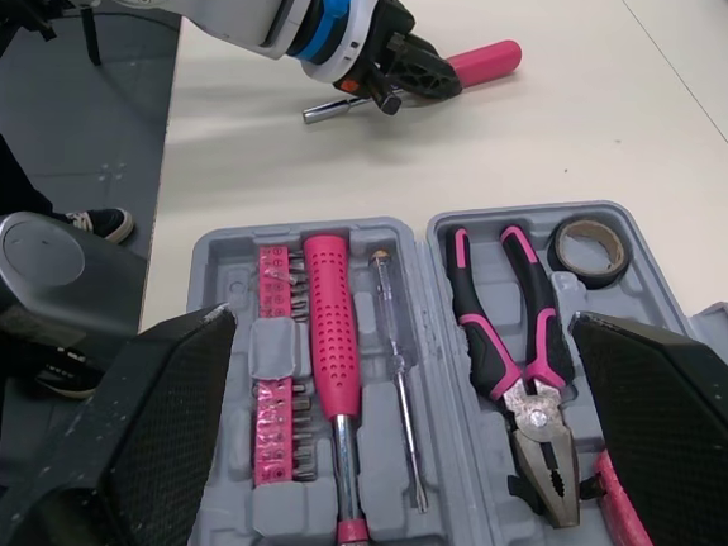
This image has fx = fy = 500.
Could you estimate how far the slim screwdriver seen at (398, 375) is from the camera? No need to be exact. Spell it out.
Twenty-three centimetres.
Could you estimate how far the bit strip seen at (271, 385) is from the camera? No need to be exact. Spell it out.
Twenty-three centimetres.
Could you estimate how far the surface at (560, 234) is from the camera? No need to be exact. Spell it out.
Twenty-eight centimetres.
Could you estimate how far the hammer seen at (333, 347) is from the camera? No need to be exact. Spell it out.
Twenty-four centimetres.
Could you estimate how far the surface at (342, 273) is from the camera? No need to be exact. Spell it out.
Twenty-six centimetres.
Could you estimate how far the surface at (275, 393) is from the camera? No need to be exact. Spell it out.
Twenty-three centimetres.
